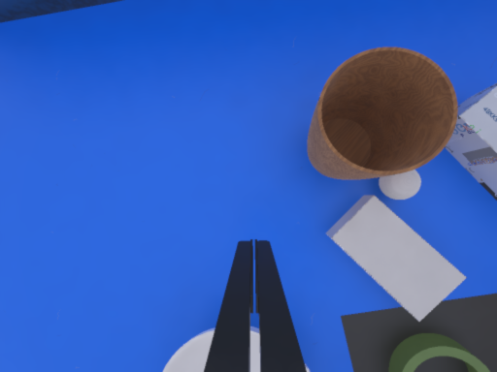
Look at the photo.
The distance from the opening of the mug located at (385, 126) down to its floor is 0.124 m.
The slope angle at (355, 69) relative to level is 89 degrees.
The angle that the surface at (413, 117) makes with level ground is 88 degrees.
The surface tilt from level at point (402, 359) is 89 degrees.
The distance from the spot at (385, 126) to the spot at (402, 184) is 0.065 m.
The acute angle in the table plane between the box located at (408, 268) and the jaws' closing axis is 45 degrees.
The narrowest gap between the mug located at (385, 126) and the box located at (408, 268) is 0.023 m.
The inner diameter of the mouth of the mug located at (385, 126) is 0.089 m.
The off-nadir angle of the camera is 8 degrees.
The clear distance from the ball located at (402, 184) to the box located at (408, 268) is 0.013 m.
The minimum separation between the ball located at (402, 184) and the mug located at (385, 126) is 0.013 m.
